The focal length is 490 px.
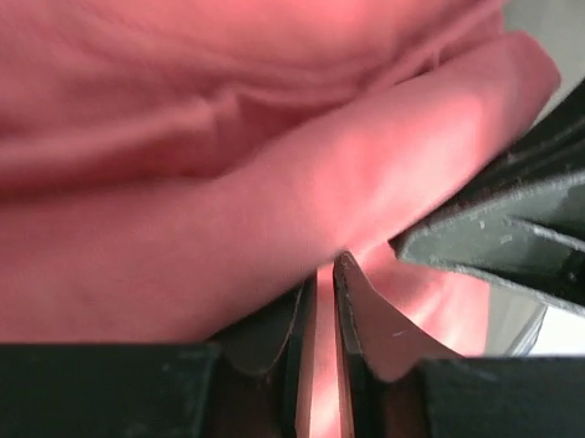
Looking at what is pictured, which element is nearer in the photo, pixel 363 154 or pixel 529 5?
pixel 363 154

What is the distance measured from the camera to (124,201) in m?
0.099

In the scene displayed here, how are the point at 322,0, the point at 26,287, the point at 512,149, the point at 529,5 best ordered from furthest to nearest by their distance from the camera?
the point at 529,5 → the point at 512,149 → the point at 322,0 → the point at 26,287

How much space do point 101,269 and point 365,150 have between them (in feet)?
0.230

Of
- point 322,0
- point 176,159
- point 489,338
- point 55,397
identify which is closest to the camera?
point 55,397

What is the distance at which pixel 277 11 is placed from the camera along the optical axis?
0.127m

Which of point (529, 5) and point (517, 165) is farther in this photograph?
point (529, 5)

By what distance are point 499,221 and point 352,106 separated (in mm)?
64

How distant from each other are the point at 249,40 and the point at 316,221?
4.9cm

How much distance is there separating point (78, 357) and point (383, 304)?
7.3 centimetres

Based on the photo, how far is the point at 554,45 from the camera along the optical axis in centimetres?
32.1

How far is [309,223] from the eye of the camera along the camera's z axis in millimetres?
116

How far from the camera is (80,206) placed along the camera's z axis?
0.094 metres

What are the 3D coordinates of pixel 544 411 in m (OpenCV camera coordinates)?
(0.016, 0.012, 0.031)

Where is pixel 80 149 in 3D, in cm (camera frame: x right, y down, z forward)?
(-4.0, -1.3, 9.2)

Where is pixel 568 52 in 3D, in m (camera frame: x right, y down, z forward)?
(0.211, -0.127, 0.353)

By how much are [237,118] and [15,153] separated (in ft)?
0.170

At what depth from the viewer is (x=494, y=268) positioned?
168 mm

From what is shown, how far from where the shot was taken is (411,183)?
0.137 m

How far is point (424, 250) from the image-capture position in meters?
0.157

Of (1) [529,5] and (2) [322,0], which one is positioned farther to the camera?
(1) [529,5]

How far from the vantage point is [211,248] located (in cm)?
10.3

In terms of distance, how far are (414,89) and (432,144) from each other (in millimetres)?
19
